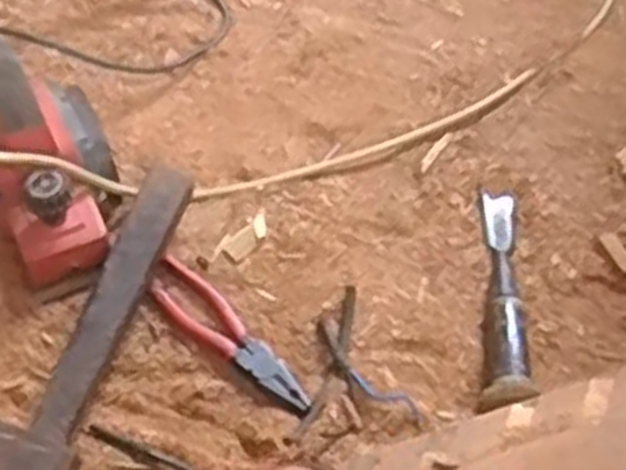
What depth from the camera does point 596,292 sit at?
93.7cm

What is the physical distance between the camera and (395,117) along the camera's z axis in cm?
105.1

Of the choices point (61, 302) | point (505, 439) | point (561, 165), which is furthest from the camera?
point (561, 165)

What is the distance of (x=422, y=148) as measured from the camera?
1.023 m

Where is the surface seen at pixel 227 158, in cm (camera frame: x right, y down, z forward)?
(-8.5, -7.6, 100.6)

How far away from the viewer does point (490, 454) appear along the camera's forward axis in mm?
784

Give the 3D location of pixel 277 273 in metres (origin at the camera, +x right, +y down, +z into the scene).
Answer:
(-0.032, 0.035, 0.912)

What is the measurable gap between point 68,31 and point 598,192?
1.902 ft

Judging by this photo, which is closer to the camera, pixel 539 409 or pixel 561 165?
pixel 539 409

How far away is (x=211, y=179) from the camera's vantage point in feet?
3.228

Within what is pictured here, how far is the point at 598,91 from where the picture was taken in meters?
1.090

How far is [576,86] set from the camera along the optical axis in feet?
3.577

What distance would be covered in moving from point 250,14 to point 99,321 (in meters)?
0.453

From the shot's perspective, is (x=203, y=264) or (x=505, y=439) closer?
(x=505, y=439)

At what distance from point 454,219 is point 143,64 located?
37.0 centimetres

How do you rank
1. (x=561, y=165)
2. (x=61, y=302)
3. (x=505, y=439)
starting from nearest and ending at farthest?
(x=505, y=439) → (x=61, y=302) → (x=561, y=165)

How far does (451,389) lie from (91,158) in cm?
38.3

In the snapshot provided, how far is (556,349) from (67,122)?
47.9 centimetres

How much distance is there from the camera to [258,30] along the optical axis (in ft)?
3.656

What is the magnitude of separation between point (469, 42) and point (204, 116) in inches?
12.13

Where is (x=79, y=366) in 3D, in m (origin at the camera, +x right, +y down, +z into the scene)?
(-0.188, 0.106, 0.807)

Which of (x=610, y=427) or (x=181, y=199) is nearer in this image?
(x=610, y=427)

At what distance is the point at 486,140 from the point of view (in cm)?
103.2
